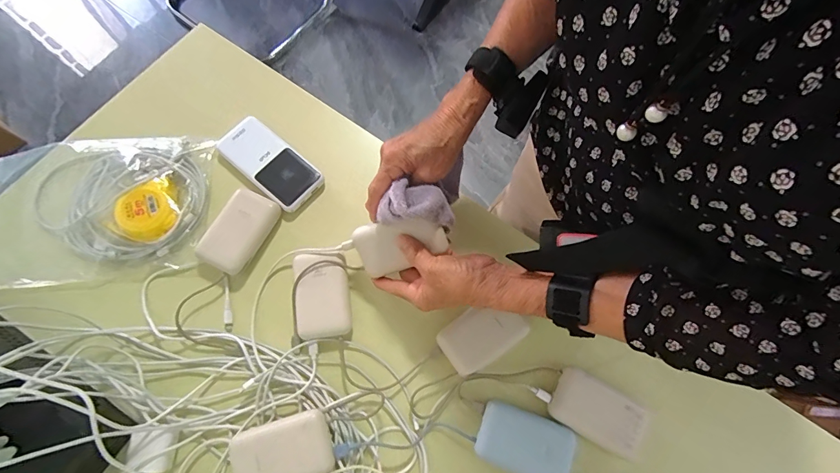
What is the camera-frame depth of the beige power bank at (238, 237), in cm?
48.5
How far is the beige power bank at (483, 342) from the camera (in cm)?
46.3
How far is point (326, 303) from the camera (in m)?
0.459
